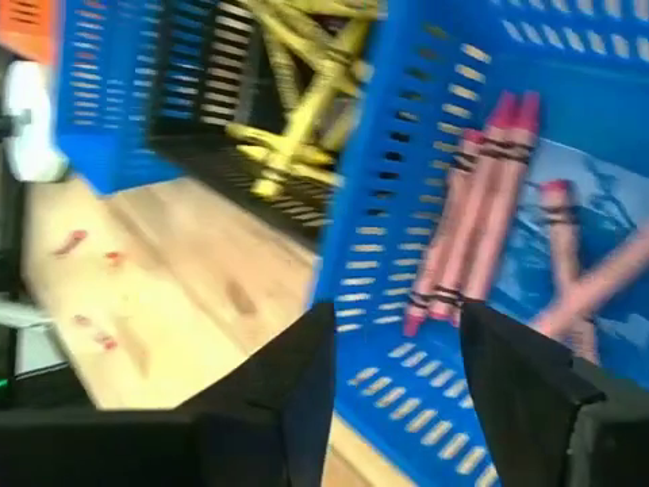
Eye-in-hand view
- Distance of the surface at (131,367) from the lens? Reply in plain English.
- About 0.421 m from the camera.
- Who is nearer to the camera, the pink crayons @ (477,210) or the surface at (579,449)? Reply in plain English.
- The surface at (579,449) is nearer.
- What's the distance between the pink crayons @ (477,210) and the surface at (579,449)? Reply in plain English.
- Around 0.115 m, point to point.
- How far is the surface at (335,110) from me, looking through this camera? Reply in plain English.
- It's roughly 0.208 m from the lens.
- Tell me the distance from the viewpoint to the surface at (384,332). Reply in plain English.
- Estimated at 0.187 m.
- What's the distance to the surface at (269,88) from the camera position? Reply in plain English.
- 0.250 m, roughly.
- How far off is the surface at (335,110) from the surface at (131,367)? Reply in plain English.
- About 0.333 m.
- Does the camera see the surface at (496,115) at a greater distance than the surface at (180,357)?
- Nope.
